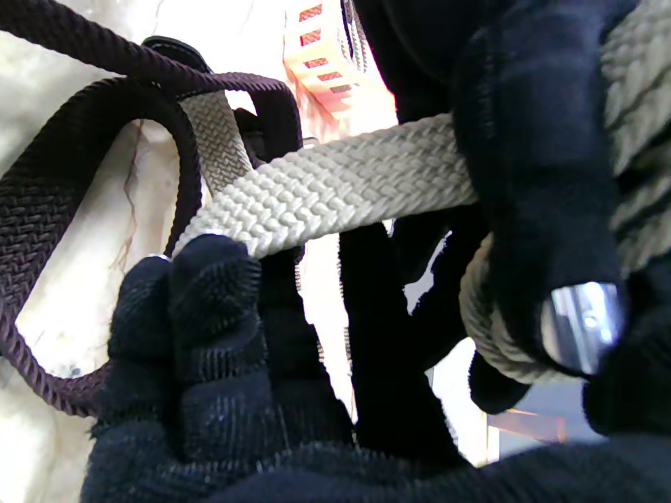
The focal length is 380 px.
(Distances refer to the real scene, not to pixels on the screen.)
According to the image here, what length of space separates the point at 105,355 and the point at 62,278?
42mm

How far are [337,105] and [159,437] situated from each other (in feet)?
1.25

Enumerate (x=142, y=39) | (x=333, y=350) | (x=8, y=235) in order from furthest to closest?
(x=333, y=350), (x=142, y=39), (x=8, y=235)

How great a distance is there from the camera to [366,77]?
0.37 m

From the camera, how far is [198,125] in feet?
0.58

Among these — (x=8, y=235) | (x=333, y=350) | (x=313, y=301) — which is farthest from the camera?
(x=333, y=350)

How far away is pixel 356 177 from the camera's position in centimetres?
9.3

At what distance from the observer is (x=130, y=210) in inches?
7.34

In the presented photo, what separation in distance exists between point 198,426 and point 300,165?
62 mm

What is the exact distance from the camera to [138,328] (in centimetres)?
8.8

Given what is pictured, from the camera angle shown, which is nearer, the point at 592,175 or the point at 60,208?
the point at 592,175

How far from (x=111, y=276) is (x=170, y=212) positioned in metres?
0.05

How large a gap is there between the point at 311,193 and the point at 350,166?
12mm

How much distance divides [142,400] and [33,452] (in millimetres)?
107

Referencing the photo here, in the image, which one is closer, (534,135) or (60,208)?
(534,135)

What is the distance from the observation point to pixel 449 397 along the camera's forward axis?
1.395 ft

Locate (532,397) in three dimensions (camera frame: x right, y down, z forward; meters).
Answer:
(0.190, 0.143, 0.386)

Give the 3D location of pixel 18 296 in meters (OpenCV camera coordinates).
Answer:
(-0.120, 0.017, 0.135)

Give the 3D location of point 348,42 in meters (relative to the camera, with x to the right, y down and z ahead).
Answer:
(0.011, -0.193, 0.353)

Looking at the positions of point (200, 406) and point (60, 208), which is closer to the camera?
point (200, 406)

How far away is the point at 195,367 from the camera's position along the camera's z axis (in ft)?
0.26

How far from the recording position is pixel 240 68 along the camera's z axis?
0.28 meters

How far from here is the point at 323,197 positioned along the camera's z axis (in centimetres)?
9.3
